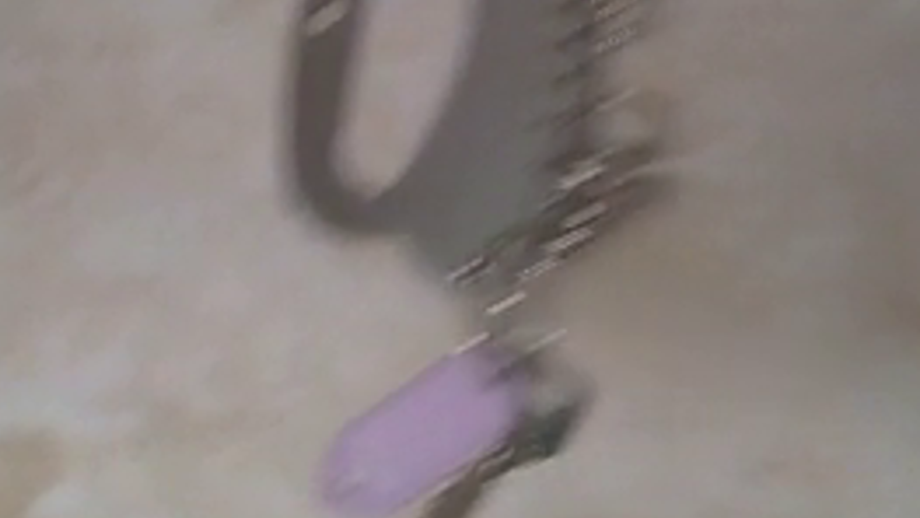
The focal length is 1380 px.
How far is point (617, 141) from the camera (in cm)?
31.1
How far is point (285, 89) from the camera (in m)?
0.350
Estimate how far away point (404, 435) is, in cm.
29.4
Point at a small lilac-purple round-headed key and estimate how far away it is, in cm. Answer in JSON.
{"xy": [407, 446], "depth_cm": 29.3}
